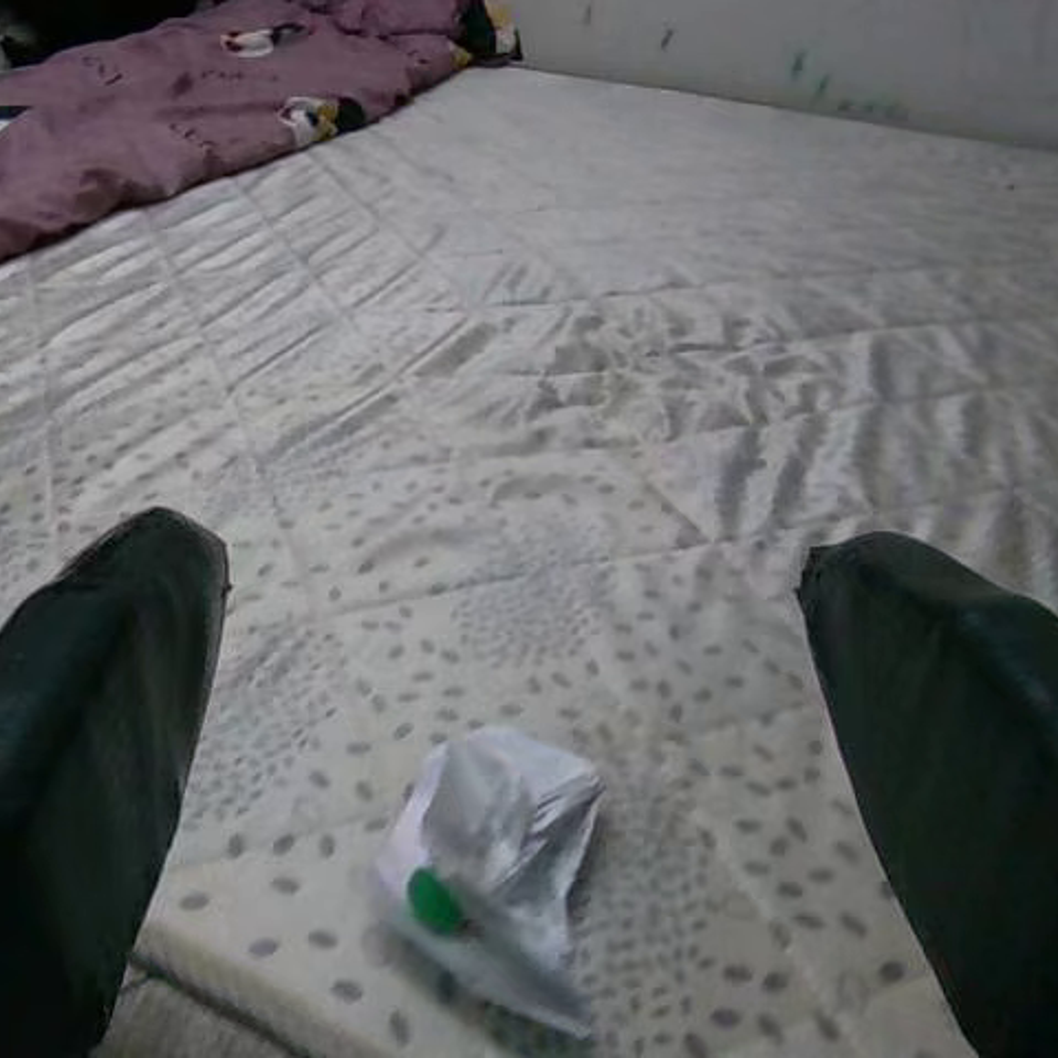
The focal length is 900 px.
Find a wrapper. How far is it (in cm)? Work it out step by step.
Pixel: (494, 851)
Opposite edges: (465, 988), (565, 750)
Size in pixels = sqrt((565 - 465)**2 + (988 - 750)**2) = 258 px
Real size ~ 7.9 cm
Distance = focal length * real size / size in pixels = 900 * 7.9 / 258 = 27.6 cm
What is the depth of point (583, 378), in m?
0.56
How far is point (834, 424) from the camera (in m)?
0.53
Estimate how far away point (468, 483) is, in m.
0.46
